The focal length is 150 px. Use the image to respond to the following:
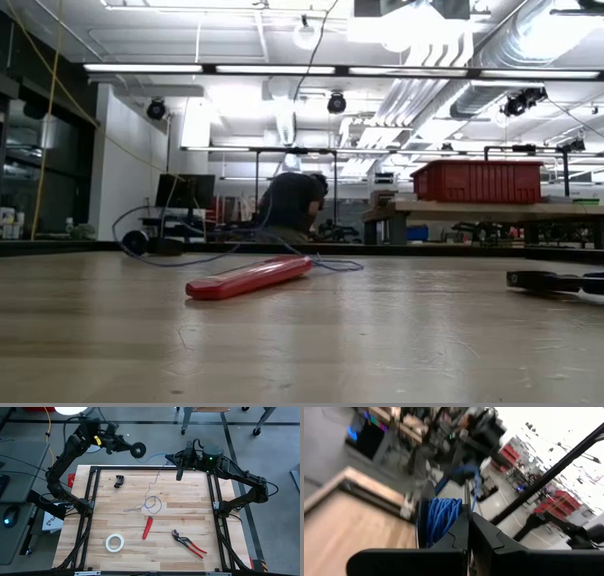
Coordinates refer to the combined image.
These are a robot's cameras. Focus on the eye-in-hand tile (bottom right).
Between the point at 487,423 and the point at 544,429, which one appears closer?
the point at 487,423

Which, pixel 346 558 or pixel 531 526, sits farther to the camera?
pixel 531 526

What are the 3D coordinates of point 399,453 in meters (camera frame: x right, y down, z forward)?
(-1.058, -0.752, 2.882)

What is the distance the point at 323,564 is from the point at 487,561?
579 mm

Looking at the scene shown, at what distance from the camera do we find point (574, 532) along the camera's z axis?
637mm

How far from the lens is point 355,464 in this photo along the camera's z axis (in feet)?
6.396

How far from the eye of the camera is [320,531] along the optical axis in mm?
495

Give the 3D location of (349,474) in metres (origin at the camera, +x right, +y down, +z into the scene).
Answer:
(-0.520, -0.088, 0.739)

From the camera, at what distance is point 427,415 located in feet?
9.602

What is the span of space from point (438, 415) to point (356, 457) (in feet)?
4.228

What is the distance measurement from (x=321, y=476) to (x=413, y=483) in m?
1.223

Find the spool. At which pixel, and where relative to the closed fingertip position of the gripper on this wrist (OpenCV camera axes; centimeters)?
(440, 519), offset (-2.1, 0.1, 0.1)

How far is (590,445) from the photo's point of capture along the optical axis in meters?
0.603

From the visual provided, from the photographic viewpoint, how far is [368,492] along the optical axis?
72.4cm

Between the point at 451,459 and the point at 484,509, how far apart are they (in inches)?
133.19

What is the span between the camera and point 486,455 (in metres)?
0.306

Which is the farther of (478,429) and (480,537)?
(478,429)

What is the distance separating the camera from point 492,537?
68 mm
